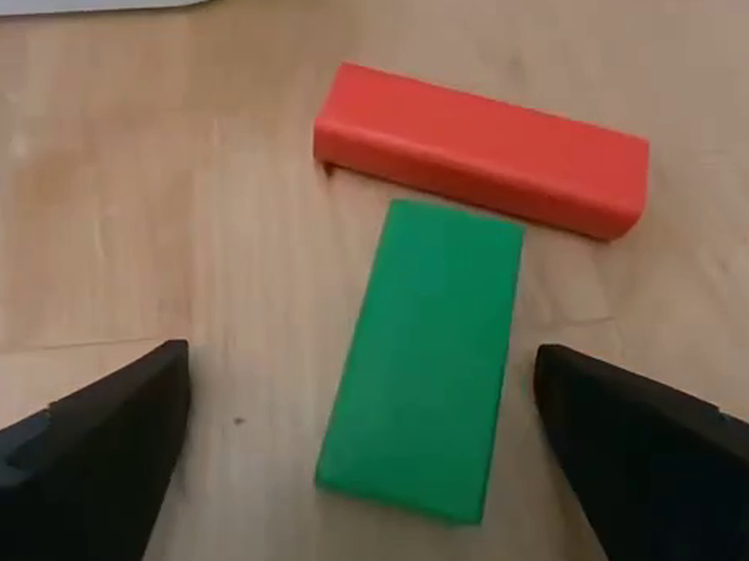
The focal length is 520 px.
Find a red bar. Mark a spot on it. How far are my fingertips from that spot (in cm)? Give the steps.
Where the fingertips would meet: pixel (368, 375), depth ≈ 11.0 cm
Red bar: pixel (485, 149), depth ≈ 11.2 cm
Forward = object depth - fingertip depth = 11.2 - 11.0 = 0.2 cm
Right of the fingertips ≈ 2.6 cm
Down from the fingertips ≈ -4.8 cm
Straight-line distance = sqrt(forward^2 + right^2 + down^2) = sqrt(0.2^2 + 2.6^2 + (-4.8)^2) = 5.5 cm
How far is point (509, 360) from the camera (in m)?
0.106
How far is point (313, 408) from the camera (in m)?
0.101
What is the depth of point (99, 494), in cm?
7.0
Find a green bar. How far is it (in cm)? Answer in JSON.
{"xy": [427, 358], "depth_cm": 9.3}
